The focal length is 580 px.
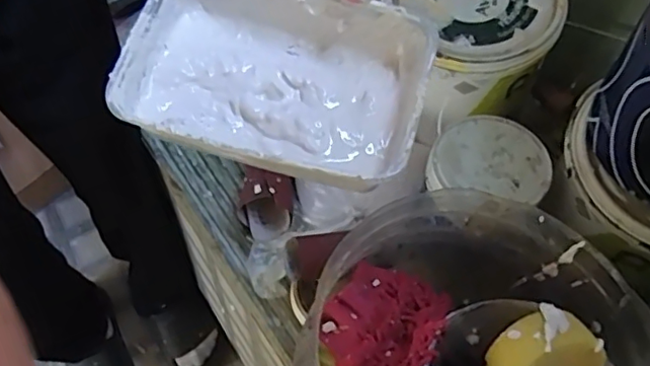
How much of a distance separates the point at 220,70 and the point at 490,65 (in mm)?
293

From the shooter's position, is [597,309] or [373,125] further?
[597,309]

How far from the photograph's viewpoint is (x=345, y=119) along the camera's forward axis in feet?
1.112

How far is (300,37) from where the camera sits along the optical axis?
36.6 centimetres

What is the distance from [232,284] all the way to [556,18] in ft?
1.425

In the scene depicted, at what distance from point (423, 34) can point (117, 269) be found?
37.04 inches

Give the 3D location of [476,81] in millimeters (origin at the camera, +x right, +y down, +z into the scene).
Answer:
(147, -99, 572)

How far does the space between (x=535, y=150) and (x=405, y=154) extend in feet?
0.924

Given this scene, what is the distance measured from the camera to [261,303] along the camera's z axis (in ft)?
2.037

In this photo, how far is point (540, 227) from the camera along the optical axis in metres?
0.460

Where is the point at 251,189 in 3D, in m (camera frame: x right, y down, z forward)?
(-0.079, 0.006, 0.619)

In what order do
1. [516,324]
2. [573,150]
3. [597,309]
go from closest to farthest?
1. [516,324]
2. [597,309]
3. [573,150]

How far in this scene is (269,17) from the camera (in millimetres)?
360

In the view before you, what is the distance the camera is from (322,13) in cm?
34.7

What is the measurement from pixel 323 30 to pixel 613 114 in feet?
0.803

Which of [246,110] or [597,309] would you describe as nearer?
[246,110]

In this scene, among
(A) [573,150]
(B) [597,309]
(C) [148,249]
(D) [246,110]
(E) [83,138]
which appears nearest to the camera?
(D) [246,110]

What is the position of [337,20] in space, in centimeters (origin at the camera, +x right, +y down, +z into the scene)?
(0.7, -9.7, 34.7)

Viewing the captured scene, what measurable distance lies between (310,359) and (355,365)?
0.116 feet

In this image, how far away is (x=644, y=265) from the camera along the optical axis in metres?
0.508

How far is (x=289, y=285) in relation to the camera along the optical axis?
0.622m

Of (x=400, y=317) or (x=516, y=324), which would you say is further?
(x=400, y=317)

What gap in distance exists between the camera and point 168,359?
3.586 feet
